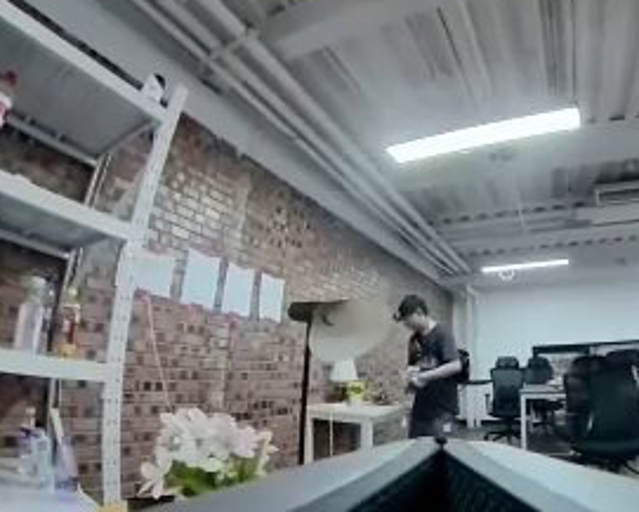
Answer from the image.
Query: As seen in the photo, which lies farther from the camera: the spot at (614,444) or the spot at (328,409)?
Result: the spot at (328,409)
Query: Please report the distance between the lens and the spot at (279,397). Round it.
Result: around 8 ft
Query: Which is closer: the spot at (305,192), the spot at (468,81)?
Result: the spot at (468,81)
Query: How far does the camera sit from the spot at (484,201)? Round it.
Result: around 12 ft
